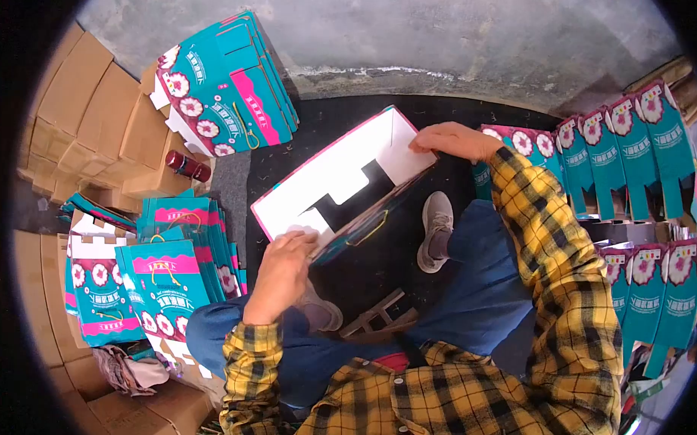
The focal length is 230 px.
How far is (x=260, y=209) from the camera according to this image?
0.403 m

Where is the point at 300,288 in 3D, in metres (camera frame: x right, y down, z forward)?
(-0.069, 0.101, 0.316)

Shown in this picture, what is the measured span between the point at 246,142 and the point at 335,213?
58.4 centimetres

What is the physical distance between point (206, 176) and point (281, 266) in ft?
2.446

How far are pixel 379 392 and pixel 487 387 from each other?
0.473ft

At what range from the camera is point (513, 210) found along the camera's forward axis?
24.8 centimetres

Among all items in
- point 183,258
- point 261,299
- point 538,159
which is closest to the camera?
point 261,299

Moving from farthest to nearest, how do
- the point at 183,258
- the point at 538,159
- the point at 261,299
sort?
1. the point at 538,159
2. the point at 183,258
3. the point at 261,299

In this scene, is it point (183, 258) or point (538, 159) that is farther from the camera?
point (538, 159)

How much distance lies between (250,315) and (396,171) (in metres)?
0.330

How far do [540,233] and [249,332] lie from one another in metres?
0.400

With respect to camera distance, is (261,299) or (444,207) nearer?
(261,299)

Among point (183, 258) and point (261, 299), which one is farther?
point (183, 258)

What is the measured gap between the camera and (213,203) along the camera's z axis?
30.10 inches

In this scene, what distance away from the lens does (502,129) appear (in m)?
0.607

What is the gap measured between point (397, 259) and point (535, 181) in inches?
21.80

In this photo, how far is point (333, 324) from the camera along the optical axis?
2.112ft

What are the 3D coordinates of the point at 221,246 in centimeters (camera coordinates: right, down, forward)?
(-45.2, 10.0, 73.5)

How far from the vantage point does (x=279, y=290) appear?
29.5 cm

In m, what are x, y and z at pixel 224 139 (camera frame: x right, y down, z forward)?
(-0.475, -0.290, 0.756)

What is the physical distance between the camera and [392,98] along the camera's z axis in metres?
0.808

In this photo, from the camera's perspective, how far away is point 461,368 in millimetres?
234

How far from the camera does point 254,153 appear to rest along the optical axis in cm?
81.6
